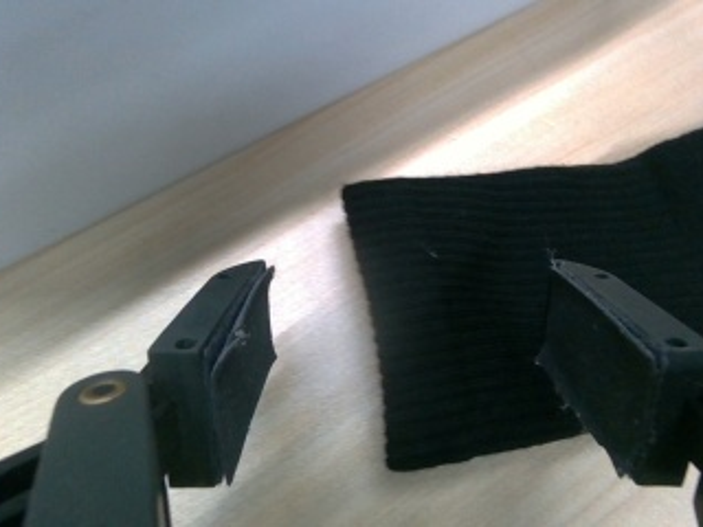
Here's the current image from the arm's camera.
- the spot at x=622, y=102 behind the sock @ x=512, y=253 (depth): 4.0 cm.
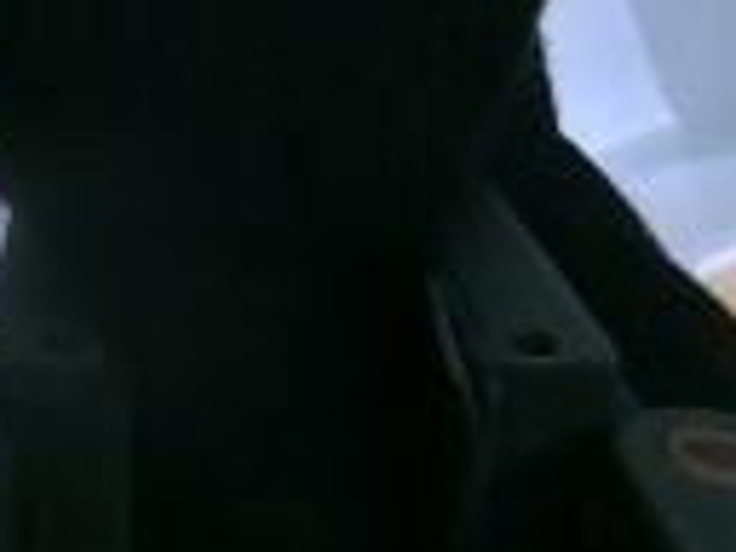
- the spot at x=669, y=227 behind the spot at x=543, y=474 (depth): 13.4 cm.
